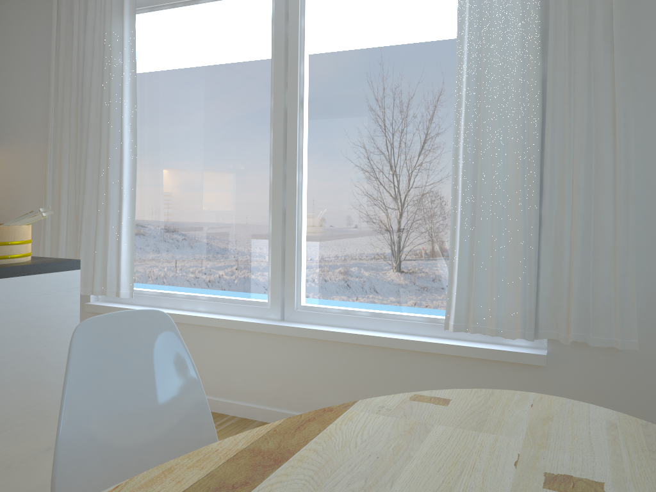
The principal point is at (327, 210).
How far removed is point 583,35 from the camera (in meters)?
2.38

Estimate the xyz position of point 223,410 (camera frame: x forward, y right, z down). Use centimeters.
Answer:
(319, -59, 113)

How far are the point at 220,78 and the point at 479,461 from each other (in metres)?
2.78

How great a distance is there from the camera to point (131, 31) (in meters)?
3.45

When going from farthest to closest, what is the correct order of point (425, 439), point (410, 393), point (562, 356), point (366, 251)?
point (366, 251), point (562, 356), point (410, 393), point (425, 439)

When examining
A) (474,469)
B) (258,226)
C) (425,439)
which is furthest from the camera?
(258,226)

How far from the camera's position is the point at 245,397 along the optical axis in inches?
124

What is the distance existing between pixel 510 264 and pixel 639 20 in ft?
3.77

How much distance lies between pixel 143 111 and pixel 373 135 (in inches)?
61.2

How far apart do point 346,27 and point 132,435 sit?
2.29m

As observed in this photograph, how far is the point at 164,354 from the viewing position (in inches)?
58.7

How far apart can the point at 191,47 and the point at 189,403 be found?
2.48 metres

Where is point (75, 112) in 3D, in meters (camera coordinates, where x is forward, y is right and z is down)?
(3.59, -1.60, -0.62)

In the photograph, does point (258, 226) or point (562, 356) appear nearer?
point (562, 356)

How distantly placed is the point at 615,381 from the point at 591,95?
1211 millimetres

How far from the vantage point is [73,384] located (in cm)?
130

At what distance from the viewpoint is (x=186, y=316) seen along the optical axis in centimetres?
325

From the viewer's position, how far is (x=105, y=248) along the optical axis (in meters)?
3.43

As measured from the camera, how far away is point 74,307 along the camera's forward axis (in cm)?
223

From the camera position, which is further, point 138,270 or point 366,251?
point 138,270

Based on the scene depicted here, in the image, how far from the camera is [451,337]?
274 cm

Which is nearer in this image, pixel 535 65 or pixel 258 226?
pixel 535 65

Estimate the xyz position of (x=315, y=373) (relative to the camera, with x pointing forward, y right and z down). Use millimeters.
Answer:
(2969, -65, 853)
